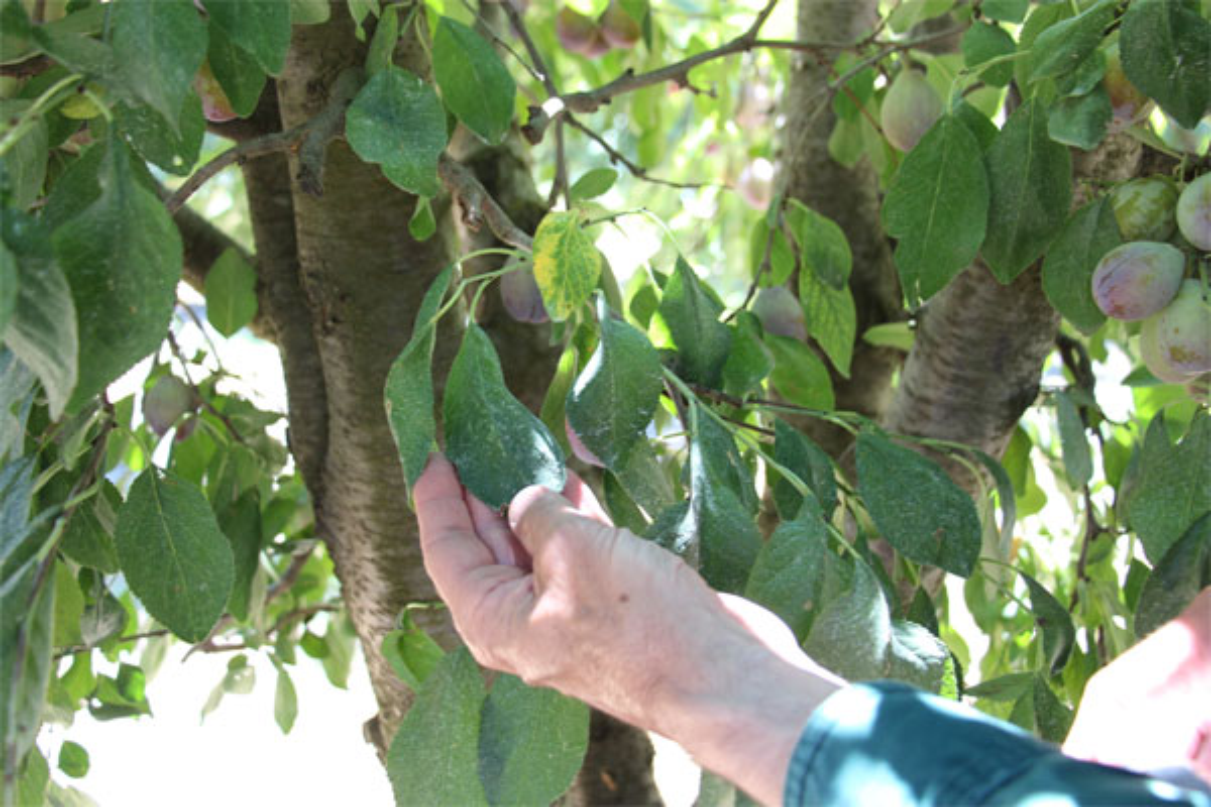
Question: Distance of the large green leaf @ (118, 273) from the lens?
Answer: 69.3cm.

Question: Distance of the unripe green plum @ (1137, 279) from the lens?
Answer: 90.2cm.

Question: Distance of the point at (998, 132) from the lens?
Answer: 95.4cm.

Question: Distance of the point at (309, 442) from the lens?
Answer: 115.6cm.

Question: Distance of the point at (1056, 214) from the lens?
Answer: 94.1cm.

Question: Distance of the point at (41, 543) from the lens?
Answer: 74.2cm.

